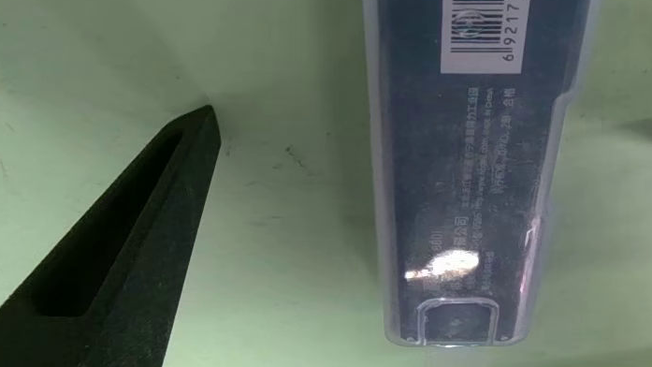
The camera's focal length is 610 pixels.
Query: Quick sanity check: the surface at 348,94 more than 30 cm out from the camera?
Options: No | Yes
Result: No
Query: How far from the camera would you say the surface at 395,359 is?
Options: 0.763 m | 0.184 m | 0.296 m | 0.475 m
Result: 0.184 m
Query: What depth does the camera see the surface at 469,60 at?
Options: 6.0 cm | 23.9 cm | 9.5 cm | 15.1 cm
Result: 9.5 cm
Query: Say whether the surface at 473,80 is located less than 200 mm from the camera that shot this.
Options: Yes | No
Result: Yes
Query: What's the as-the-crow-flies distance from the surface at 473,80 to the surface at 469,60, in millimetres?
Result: 4 mm.
